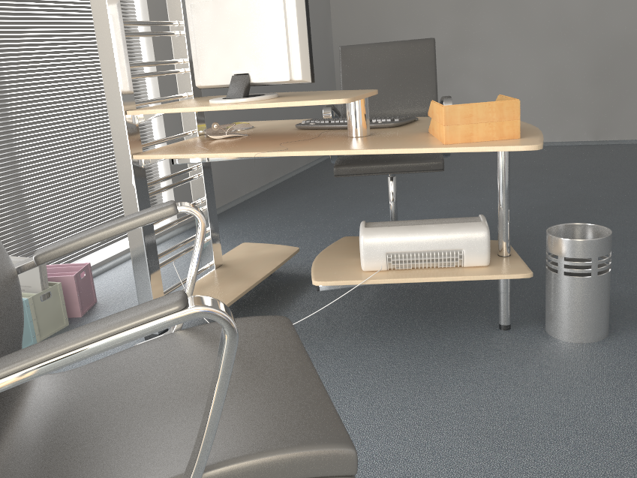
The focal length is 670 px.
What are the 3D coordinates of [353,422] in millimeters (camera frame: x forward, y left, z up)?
(1921, -99, -528)

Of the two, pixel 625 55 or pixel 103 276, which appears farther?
pixel 625 55

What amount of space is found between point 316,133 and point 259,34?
447mm

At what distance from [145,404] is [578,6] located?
5.84m

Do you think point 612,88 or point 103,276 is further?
point 612,88

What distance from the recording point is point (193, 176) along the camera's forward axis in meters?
2.82

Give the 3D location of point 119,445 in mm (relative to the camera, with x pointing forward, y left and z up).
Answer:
(947, 283, -294)

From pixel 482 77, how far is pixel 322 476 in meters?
5.87

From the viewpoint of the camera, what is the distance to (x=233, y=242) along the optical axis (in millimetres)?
3874

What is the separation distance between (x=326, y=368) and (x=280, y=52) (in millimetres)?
1072

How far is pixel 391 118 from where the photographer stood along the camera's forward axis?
2588mm

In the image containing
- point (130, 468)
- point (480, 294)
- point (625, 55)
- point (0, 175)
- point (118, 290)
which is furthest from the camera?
point (625, 55)

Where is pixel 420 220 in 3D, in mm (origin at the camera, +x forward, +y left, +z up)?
(2324, -355, 63)

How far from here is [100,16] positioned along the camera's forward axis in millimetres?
2258

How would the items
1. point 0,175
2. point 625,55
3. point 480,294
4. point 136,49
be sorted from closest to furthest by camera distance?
point 480,294 → point 0,175 → point 136,49 → point 625,55

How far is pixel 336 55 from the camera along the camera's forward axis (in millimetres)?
6680

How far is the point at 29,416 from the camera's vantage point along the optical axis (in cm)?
110

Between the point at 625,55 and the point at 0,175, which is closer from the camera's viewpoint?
the point at 0,175

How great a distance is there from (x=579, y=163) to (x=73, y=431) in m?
4.94

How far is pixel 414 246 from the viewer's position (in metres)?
2.25

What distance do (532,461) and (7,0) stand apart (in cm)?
285

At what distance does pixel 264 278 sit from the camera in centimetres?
281

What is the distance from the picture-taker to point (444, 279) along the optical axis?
2213 millimetres
